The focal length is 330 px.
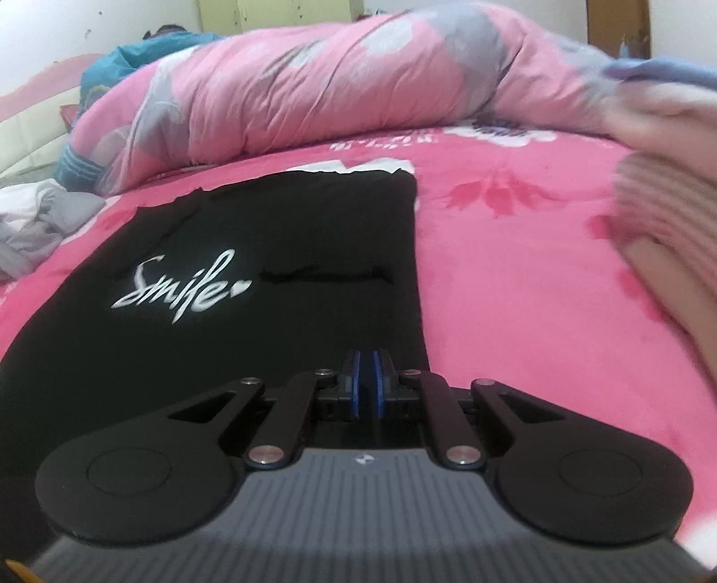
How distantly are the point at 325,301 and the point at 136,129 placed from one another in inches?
23.45

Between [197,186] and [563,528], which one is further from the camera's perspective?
[197,186]

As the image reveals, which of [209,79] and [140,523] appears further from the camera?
[209,79]

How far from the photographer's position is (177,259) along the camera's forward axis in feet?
1.05

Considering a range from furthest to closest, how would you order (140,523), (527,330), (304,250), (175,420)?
1. (304,250)
2. (527,330)
3. (175,420)
4. (140,523)

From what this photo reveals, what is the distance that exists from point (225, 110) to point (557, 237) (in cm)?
54.3

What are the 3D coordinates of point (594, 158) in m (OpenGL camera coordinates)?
(0.389, 0.207, -0.446)

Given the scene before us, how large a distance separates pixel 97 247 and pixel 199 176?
0.758 feet

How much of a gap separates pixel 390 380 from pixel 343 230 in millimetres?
225

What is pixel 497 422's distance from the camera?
69 mm

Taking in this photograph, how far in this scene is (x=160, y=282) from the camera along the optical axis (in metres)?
0.29

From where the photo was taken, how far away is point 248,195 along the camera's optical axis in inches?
16.02

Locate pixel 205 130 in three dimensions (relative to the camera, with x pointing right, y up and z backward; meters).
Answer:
(-0.292, 0.274, -0.517)

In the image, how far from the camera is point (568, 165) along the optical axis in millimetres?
419

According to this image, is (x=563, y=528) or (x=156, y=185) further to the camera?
(x=156, y=185)

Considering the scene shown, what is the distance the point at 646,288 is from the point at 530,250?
0.388 feet

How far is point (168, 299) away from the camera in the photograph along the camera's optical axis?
0.867ft

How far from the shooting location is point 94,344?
0.740ft

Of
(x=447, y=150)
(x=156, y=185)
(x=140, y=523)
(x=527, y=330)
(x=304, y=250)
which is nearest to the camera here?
(x=140, y=523)

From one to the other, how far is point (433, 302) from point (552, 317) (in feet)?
0.29

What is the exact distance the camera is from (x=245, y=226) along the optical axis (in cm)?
34.8

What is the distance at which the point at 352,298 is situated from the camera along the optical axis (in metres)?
0.24

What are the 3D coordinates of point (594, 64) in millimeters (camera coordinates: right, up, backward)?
(488, 459, -475)
